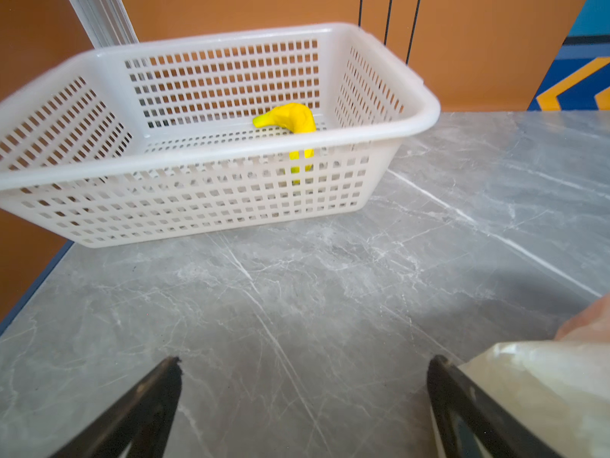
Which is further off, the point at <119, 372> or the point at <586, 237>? point at <586, 237>
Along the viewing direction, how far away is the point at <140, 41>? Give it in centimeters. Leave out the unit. 36.9
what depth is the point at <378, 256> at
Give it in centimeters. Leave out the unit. 22.6
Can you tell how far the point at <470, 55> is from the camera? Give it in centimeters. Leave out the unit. 36.2
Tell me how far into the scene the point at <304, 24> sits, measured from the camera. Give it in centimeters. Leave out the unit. 34.4
